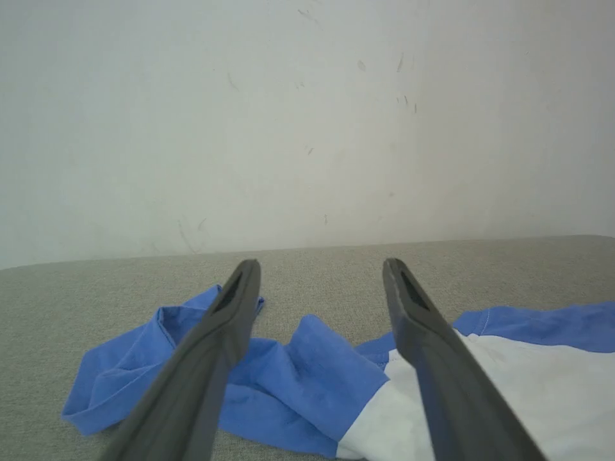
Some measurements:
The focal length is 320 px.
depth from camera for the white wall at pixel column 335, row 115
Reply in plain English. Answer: The white wall at pixel column 335, row 115 is at a depth of 52.4 centimeters.
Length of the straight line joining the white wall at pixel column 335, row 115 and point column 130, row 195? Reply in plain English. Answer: Going straight from the white wall at pixel column 335, row 115 to point column 130, row 195 covers 37.2 centimeters.
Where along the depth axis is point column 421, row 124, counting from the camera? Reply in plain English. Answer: Point column 421, row 124 lies at roughly 53.7 centimeters from the camera.
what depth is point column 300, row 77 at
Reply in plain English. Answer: Along the camera's viewing axis, point column 300, row 77 is 49.6 centimeters out.
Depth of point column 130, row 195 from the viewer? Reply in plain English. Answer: The distance between the lens and point column 130, row 195 is 56.0 centimeters.
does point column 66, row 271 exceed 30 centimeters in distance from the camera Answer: yep
